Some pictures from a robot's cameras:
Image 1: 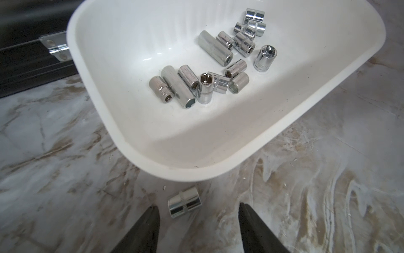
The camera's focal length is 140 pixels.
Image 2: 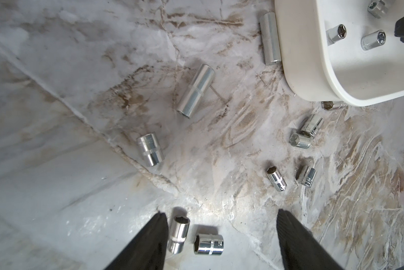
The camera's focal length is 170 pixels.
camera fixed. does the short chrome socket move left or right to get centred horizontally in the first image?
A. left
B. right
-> A
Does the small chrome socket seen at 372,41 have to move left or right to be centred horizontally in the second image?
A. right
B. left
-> B
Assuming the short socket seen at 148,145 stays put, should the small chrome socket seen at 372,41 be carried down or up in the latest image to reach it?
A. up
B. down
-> B
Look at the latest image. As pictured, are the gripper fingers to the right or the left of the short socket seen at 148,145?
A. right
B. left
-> A
